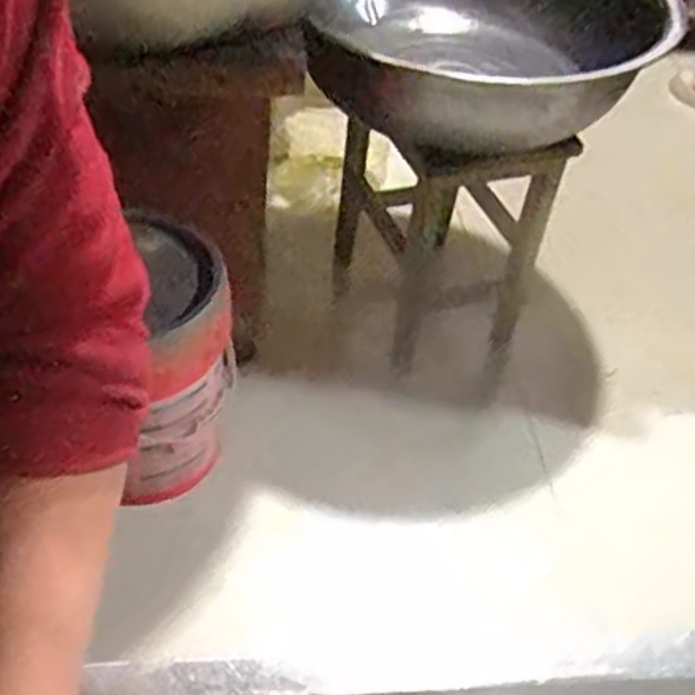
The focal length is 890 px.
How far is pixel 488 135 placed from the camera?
1.539 meters

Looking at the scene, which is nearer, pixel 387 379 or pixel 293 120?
pixel 387 379

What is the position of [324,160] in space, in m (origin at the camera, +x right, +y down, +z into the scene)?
(-0.056, -0.440, 2.134)

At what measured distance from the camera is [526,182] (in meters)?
1.608

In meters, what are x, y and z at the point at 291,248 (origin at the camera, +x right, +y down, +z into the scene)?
(-0.140, -0.242, 2.210)

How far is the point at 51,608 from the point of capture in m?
0.321

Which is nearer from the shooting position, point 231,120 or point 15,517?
point 15,517

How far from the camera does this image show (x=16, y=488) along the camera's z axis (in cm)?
33.2

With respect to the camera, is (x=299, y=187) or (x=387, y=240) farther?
(x=299, y=187)

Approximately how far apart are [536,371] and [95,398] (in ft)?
5.006

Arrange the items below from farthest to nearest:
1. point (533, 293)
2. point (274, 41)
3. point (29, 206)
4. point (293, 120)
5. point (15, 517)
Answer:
point (293, 120) > point (533, 293) > point (274, 41) > point (15, 517) > point (29, 206)

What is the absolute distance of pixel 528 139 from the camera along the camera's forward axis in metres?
1.493

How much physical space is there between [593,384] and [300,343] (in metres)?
0.783

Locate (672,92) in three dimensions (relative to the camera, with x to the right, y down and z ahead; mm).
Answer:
(909, -713, 2620)

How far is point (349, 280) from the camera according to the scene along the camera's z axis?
1827 mm

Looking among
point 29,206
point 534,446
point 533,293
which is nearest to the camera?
point 29,206

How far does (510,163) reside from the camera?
5.169 feet

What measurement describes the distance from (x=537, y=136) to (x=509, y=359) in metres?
0.523

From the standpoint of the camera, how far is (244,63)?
50.87 inches

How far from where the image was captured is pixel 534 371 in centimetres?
179.8

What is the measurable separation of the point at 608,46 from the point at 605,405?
629 mm

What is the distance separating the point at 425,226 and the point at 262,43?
575mm

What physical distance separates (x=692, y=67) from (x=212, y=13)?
1.714 meters
